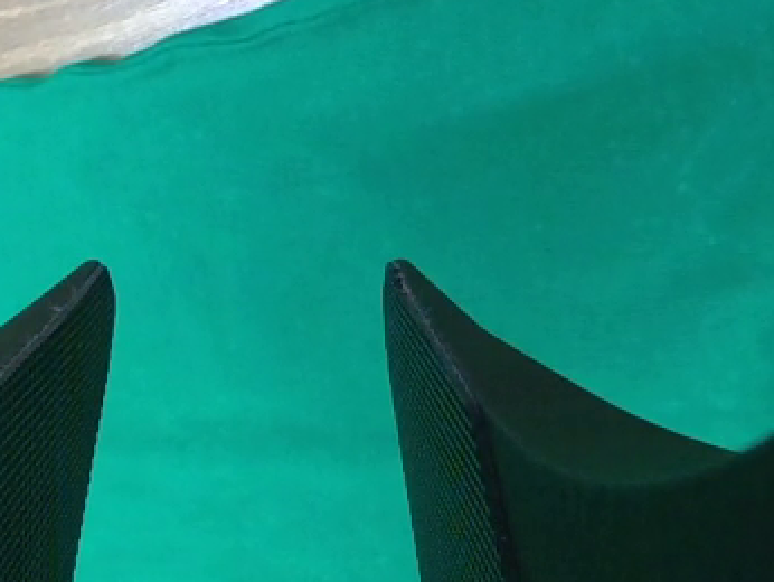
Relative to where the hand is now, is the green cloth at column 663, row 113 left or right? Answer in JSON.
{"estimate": "right"}
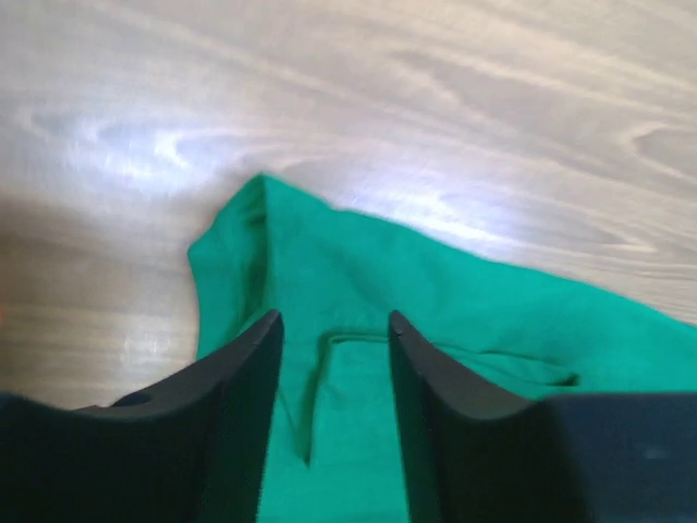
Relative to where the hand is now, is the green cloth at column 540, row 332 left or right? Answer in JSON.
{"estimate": "right"}
